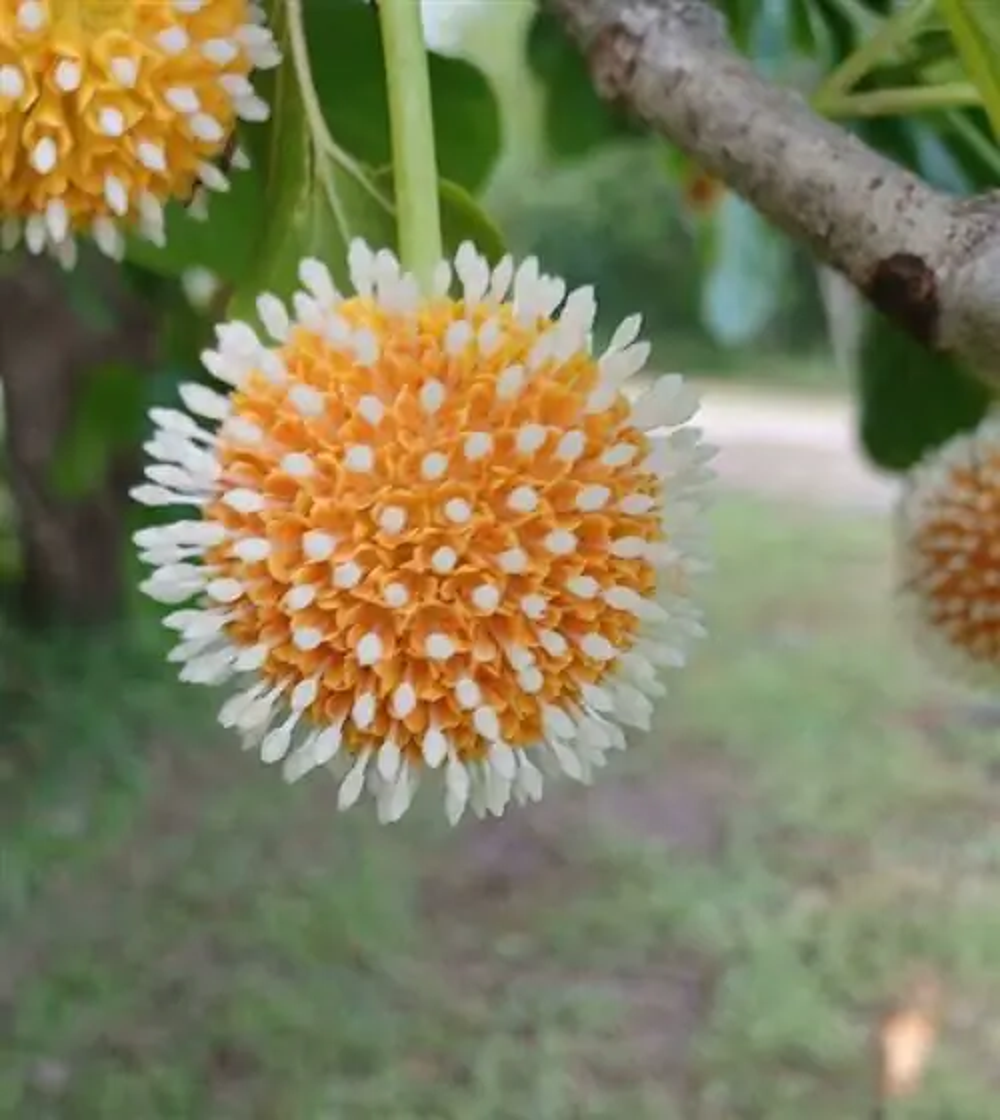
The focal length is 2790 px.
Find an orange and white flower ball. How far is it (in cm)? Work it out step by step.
Position in the image: (431, 531)
Opposite edges: (155, 411), (687, 643)
Size in pixels = sqrt((687 - 155)^2 + (643 - 411)^2) = 580 px
Physical size: about 4.9 cm
Depth = focal length * physical size / size in pixels = 2790 * 4.9 / 580 = 23.6 cm
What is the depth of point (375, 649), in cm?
23.4
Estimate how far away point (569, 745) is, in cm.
24.4
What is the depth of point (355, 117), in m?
0.31
